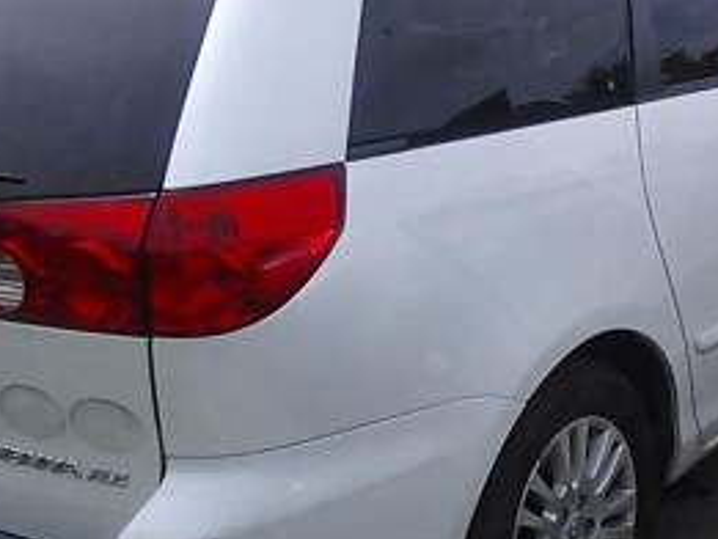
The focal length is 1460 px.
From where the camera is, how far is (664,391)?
3397mm

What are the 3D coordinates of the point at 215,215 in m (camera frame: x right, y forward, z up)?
(-0.23, 2.41, 0.09)

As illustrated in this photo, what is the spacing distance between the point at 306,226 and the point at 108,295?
0.35 metres

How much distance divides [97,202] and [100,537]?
0.59 metres

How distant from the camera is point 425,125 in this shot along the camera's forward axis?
2742 mm

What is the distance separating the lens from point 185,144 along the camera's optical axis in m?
2.44

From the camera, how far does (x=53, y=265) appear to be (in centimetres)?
248

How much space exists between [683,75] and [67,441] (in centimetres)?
171

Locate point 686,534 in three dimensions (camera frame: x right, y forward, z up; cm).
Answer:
(91, 399, -74)

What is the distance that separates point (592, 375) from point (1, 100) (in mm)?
1322

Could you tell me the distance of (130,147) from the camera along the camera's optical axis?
2474 millimetres

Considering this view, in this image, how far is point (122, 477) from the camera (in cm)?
251

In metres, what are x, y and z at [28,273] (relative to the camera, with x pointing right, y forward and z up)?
(-0.56, 2.51, -0.01)

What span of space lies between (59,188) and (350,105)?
529 millimetres

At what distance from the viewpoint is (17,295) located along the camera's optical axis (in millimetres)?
2538

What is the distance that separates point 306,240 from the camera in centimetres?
248

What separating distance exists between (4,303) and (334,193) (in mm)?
602

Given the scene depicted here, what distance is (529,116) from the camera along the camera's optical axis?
2973 mm
